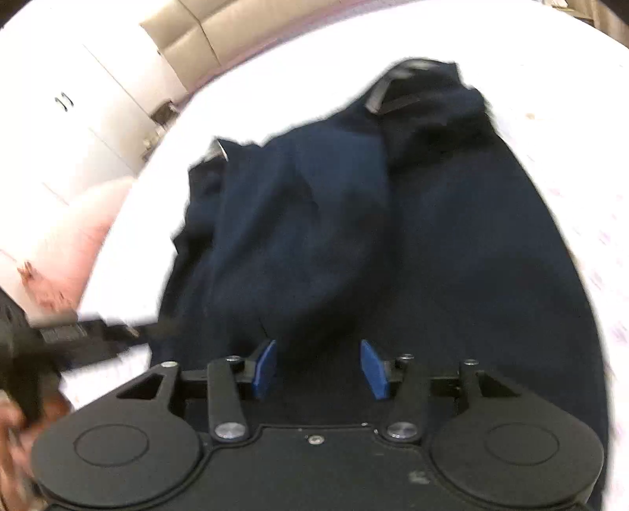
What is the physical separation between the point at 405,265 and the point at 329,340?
0.086 meters

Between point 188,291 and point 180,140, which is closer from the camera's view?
point 188,291

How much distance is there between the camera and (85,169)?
117.7cm

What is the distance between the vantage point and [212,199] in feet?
1.298

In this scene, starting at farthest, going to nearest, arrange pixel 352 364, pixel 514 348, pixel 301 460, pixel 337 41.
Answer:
pixel 337 41 > pixel 352 364 > pixel 514 348 > pixel 301 460

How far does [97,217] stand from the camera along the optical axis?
87.5cm

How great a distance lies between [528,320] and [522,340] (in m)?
0.016

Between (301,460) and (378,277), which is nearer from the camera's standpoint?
(301,460)

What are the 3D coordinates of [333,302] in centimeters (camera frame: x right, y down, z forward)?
(1.2, 1.7, 20.5)

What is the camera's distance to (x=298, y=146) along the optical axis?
33.6cm

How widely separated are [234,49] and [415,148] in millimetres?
1396

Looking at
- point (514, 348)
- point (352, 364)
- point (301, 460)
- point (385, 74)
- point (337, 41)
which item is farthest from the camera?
point (337, 41)

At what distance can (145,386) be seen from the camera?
75 millimetres

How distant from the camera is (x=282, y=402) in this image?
0.227 m

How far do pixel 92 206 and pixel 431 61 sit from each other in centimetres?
120.2

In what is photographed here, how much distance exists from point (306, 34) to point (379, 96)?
45.65 inches

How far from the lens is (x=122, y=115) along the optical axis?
1415 millimetres

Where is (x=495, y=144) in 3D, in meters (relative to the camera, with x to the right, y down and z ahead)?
(0.196, -0.145, 0.251)

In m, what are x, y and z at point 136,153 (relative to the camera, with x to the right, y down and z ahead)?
(-1.171, -0.808, 1.522)

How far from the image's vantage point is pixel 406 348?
7.89 inches

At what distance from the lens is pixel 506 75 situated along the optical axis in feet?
1.104

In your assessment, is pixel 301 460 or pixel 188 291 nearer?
pixel 301 460

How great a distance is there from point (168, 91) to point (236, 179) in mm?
1813
